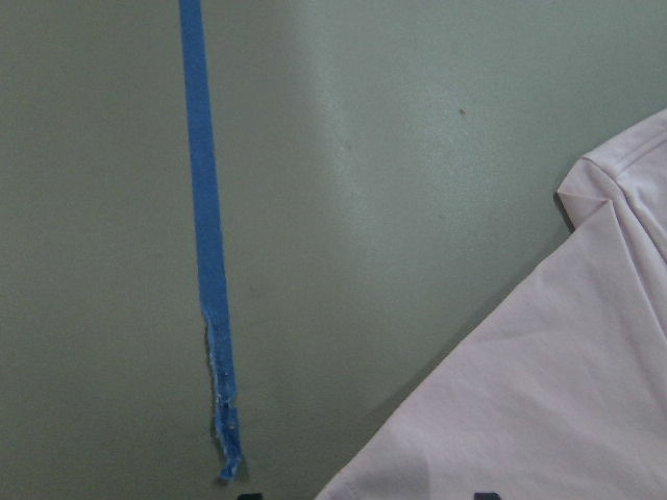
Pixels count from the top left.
1. Checking: how far is the spot at (536, 20) from the spot at (421, 28)?
A. 13.1 centimetres
B. 6.8 centimetres
B. 6.8 centimetres
2. Tell me how far it is between the spot at (312, 253) and the spot at (302, 165).
A. 1.9 centimetres
B. 4.0 centimetres
B. 4.0 centimetres
3. In terms of distance to the camera, which is greater: the spot at (530, 77) or the spot at (562, 418)?
A. the spot at (562, 418)
B. the spot at (530, 77)
B. the spot at (530, 77)
